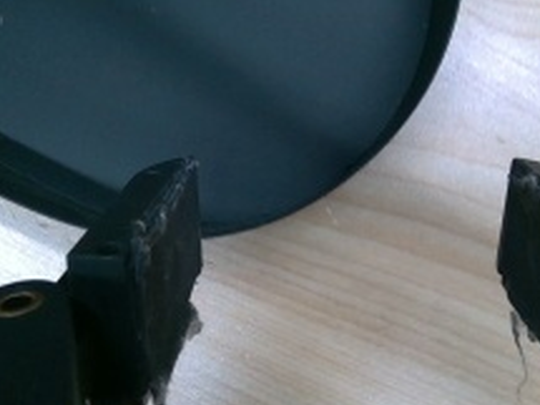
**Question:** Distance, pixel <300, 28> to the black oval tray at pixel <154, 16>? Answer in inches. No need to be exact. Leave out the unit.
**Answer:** 2

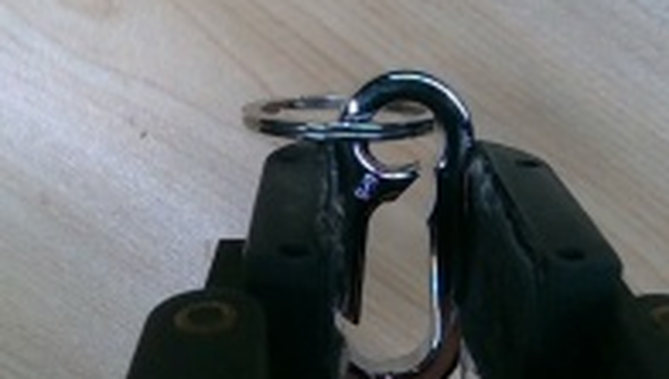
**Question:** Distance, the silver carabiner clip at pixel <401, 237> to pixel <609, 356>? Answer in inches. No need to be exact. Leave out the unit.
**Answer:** 3

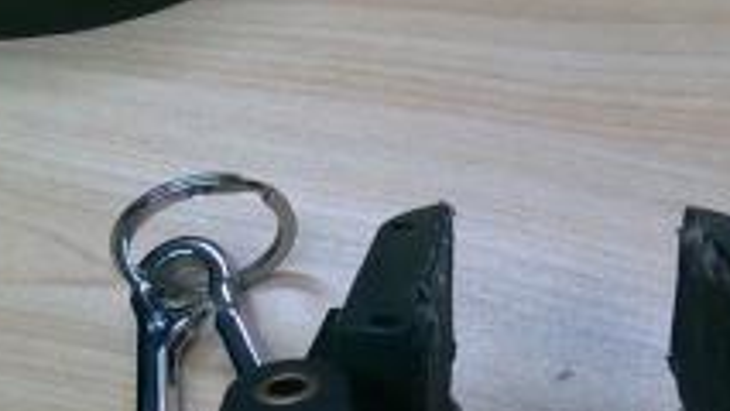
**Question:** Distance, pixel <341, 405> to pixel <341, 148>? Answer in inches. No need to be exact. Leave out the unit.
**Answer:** 4

